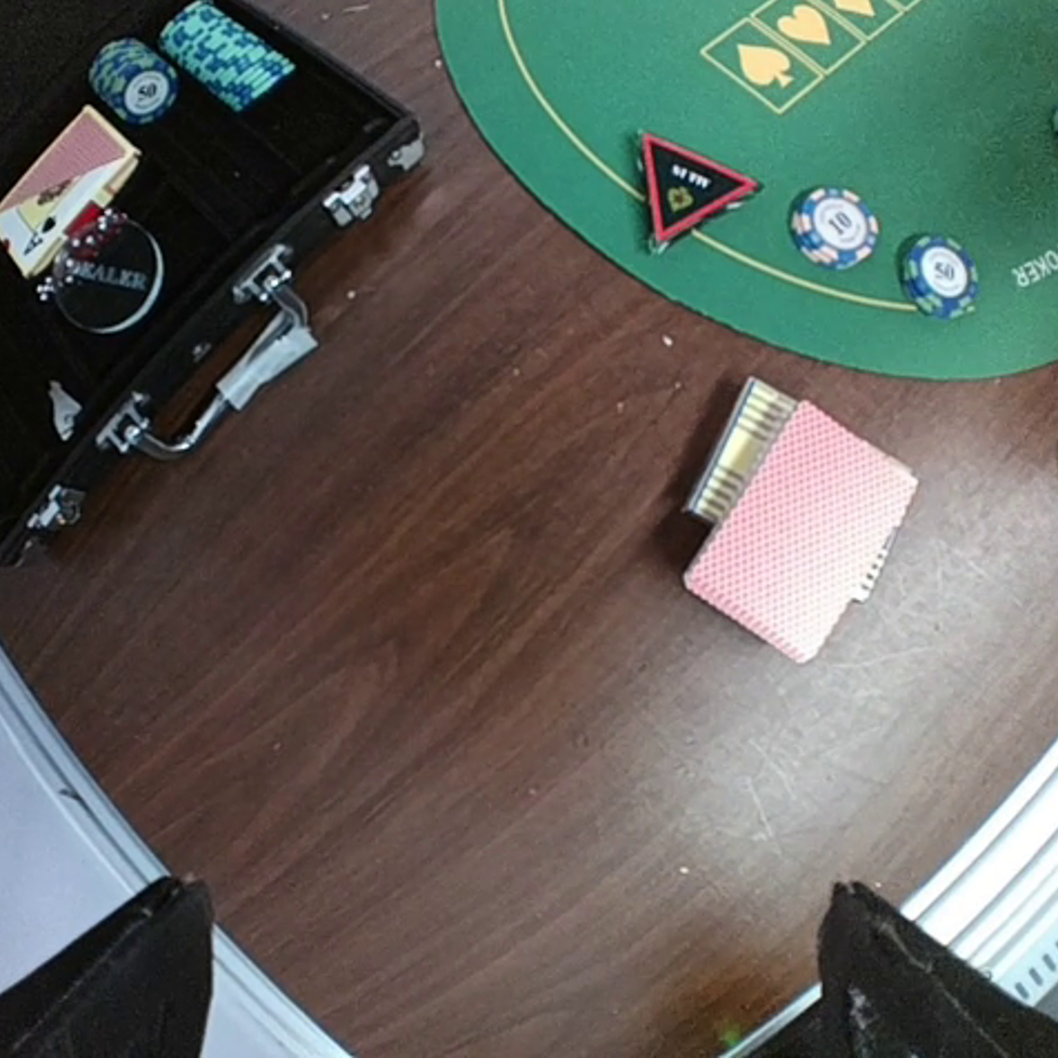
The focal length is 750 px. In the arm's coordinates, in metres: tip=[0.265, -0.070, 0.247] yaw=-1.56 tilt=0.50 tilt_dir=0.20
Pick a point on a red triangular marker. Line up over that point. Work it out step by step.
Red triangular marker: pixel (692, 190)
Going straight down, the gripper lands at: (562, 699)
Gap right in the image ≈ 0.064 m
Gap up in the image ≈ 0.237 m
Image right, in the arm's axes = (cos(yaw), sin(yaw)) = (cos(-1.56), sin(-1.56)) = (0.011, -1.000)
Image up, in the arm's axes = (-sin(yaw), cos(yaw)) = (1.000, 0.011)
Move = gap right · image right + gap up · image up = 0.064 · (0.011, -1.000) + 0.237 · (1.000, 0.011) = (0.238, -0.061) m
Target = tip + move = (0.265, -0.070) + (0.238, -0.061) = (0.503, -0.131) m
Distance to move = √(0.238² + (-0.061)²) = 0.246 m
Already lined up (within 0.02 m)? 0.246 ≥ 0.02, so no
